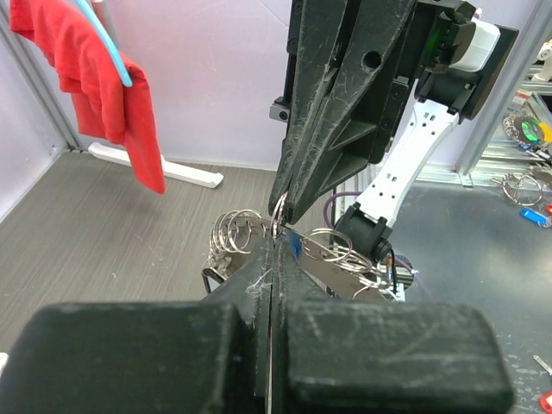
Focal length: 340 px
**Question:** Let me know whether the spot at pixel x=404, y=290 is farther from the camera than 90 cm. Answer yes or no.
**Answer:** No

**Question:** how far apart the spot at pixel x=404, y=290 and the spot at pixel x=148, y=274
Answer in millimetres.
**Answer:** Approximately 467 mm

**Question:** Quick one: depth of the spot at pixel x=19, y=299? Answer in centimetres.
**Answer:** Approximately 59.9 cm

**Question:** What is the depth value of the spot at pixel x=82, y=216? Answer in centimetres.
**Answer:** Approximately 73.0 cm

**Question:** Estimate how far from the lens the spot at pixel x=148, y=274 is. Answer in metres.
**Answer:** Approximately 0.630 m

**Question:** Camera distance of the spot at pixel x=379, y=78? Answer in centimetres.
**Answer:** Approximately 17.1 cm

